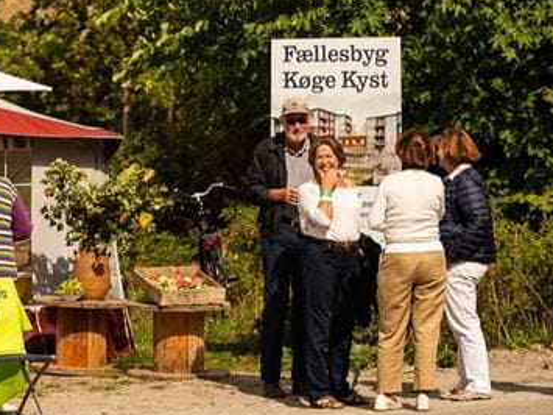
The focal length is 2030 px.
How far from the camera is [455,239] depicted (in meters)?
14.5

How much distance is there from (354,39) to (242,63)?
25.9ft

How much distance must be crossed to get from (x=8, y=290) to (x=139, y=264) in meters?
12.6

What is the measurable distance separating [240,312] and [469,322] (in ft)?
22.9

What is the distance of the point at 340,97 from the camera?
670 inches

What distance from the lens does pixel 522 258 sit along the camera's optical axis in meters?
18.7

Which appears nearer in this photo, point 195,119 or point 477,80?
point 477,80

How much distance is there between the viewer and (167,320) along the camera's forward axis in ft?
52.6

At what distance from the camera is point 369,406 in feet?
46.9

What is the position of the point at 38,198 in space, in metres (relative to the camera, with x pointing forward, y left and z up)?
(18.86, 2.22, 0.08)

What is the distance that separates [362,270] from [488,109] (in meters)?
10.0

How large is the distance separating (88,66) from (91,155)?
1515cm

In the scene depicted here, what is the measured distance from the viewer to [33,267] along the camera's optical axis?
60.8 ft

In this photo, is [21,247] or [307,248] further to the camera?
[21,247]

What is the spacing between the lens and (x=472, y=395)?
1458 centimetres

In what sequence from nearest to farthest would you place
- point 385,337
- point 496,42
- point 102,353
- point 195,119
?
point 385,337 → point 102,353 → point 496,42 → point 195,119

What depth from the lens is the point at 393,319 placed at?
13.9 metres

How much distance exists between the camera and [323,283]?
13950mm

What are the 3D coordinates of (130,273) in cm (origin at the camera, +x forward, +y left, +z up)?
(1760, 127, -58)

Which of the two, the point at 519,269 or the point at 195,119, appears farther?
the point at 195,119

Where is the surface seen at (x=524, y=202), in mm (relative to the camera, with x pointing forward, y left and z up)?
(23172, -2811, 62)

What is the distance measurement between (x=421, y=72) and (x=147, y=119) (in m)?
10.7

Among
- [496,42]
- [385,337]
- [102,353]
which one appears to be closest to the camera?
[385,337]
